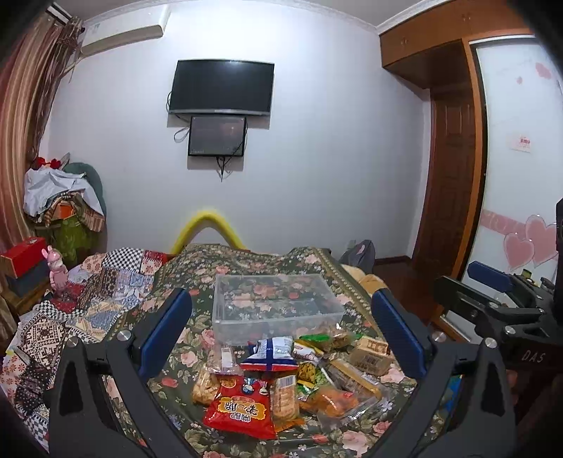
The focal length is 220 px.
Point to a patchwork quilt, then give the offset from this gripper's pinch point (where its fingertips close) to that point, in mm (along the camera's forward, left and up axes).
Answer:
(106, 282), offset (598, 812, -217)

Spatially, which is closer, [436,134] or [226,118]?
[226,118]

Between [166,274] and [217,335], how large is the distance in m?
0.524

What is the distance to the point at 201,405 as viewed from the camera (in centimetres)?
22.3

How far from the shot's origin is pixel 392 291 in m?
1.691

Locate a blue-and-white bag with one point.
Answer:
(273, 354)

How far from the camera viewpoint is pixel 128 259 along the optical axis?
84.1 cm

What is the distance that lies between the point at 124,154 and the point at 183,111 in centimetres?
55.8

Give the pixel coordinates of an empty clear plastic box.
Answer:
[274, 310]

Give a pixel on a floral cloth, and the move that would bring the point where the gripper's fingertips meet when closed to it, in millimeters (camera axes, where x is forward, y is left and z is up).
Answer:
(197,282), offset (422, 233, -116)

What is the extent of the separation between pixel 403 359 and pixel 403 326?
0.016 meters

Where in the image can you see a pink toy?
(58, 271)

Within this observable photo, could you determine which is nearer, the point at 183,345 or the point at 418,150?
the point at 183,345

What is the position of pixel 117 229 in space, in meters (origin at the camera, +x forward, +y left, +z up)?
(1.358, 1.308, -0.017)

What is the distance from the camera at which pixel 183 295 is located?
0.336 ft

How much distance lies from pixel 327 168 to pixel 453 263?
149.0 cm

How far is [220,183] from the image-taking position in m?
1.498

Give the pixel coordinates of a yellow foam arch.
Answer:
(209, 226)

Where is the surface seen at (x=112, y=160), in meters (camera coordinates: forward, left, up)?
(1.207, 1.284, 0.511)

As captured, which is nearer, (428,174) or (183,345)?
(183,345)

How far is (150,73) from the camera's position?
109.0 centimetres

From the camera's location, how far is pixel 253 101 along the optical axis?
1.316 m

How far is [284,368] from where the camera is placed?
0.278 meters
